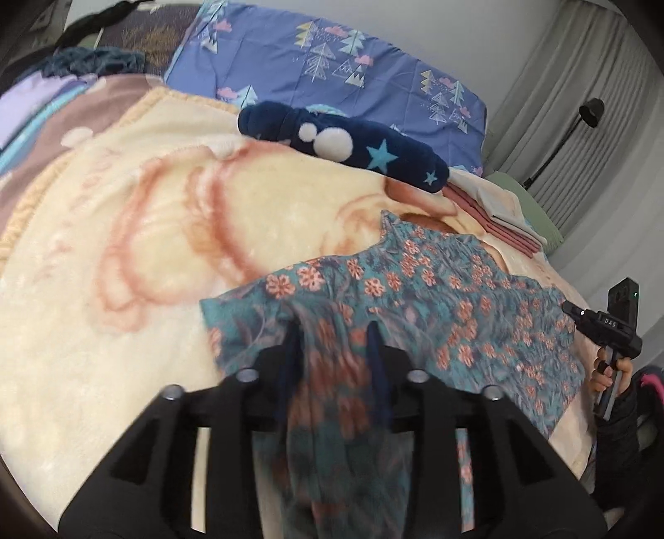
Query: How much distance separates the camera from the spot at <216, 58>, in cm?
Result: About 61.4 cm.
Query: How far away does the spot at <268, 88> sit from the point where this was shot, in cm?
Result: The depth is 73.5 cm.
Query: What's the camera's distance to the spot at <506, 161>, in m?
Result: That's 1.219 m.
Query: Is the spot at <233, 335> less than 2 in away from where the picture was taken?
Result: No
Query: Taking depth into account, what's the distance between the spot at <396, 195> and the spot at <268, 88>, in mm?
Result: The distance is about 729 mm.
